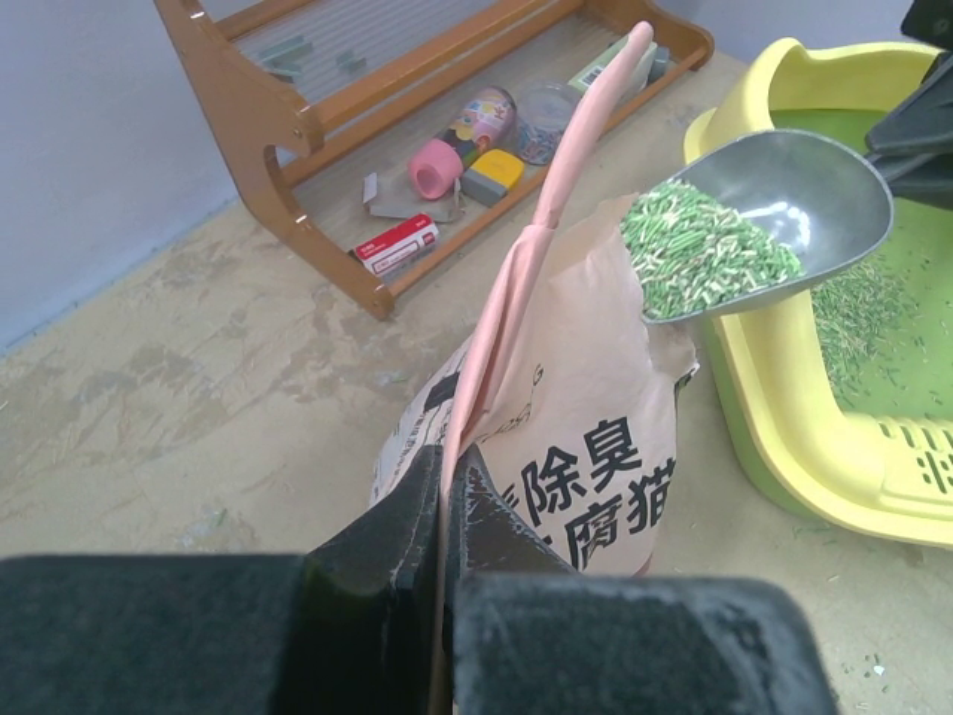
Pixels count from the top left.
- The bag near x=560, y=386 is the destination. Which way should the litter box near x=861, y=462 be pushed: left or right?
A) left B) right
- A) left
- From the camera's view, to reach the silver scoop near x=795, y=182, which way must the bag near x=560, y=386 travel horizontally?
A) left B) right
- B) right
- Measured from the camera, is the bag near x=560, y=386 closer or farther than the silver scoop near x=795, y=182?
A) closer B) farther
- A) closer
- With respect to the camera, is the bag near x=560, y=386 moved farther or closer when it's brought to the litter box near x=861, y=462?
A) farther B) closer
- A) farther
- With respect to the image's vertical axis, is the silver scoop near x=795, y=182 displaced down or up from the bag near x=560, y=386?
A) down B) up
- B) up
